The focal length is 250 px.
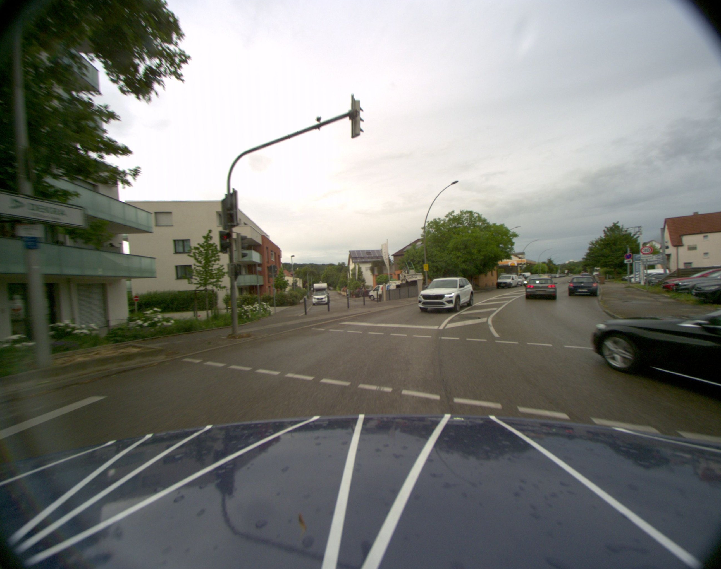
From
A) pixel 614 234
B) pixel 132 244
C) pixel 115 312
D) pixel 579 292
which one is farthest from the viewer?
pixel 614 234

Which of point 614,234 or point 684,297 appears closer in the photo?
point 684,297

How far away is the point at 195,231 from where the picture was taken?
93.7 feet

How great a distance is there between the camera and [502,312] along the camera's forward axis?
12331mm

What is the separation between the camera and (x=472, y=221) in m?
32.6

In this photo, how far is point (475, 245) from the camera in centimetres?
2928

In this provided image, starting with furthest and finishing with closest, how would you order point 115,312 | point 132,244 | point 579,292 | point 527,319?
point 132,244
point 579,292
point 115,312
point 527,319

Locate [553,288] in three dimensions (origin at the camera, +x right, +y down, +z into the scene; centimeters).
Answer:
(1194, 25, 1564)

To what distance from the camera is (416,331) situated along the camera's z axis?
8604mm

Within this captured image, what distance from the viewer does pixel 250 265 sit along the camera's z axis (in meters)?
34.7

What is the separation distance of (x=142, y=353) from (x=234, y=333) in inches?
129

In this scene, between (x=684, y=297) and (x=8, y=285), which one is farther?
(x=684, y=297)

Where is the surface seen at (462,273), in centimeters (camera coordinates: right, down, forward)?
(1166, -121, 2873)

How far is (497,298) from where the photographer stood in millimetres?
19104

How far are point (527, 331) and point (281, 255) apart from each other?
45.9 metres

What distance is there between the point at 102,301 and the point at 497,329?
68.2 ft

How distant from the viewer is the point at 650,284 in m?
21.1

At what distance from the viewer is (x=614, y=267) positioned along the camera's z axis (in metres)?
40.8

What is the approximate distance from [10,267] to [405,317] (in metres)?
14.8

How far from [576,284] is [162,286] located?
3872cm

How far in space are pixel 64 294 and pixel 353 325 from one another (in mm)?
14832

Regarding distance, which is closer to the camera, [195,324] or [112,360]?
[112,360]

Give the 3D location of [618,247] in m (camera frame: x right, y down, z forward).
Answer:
(39.34, -5.65, 38.52)
